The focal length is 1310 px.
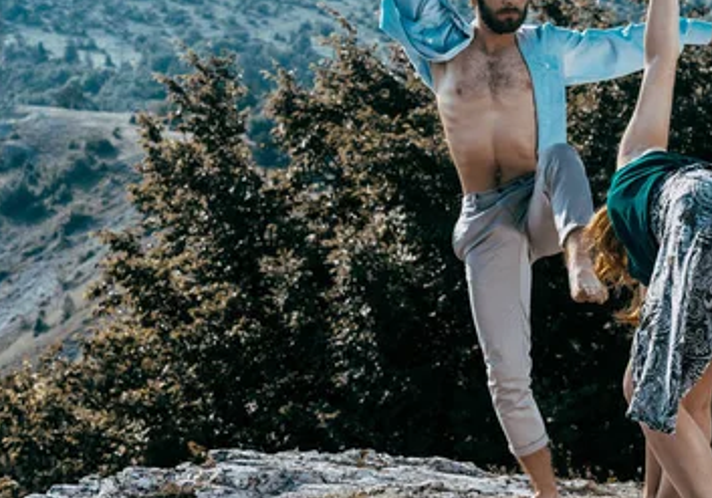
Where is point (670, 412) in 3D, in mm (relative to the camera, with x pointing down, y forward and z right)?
(510, 4119, 984)

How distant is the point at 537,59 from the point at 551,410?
1138cm

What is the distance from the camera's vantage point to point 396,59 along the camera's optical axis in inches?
894

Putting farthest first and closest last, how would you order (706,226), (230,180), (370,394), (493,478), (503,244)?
(230,180), (370,394), (493,478), (503,244), (706,226)

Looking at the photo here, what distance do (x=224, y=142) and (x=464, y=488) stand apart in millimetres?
15403

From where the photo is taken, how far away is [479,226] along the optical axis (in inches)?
234

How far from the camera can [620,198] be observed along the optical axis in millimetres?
4448

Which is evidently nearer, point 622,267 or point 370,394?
point 622,267

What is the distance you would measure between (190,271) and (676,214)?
57.1 feet

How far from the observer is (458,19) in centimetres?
601

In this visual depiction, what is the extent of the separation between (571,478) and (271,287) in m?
11.6

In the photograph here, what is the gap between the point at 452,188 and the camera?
18.3 metres

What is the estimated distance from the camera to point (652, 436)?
4.26 meters

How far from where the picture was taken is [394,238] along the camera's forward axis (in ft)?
62.7

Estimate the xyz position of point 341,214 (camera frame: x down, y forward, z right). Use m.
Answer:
(-0.58, 22.23, -0.24)

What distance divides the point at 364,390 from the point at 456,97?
12.3 metres

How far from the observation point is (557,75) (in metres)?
5.95

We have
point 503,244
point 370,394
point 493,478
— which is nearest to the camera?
point 503,244

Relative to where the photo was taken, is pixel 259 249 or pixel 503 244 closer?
pixel 503 244

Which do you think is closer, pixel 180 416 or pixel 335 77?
pixel 180 416

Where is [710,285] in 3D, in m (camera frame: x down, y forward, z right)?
(0.11, 4.06, 1.10)

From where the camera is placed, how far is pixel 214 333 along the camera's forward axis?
19.5m

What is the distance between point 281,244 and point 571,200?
15.6 meters
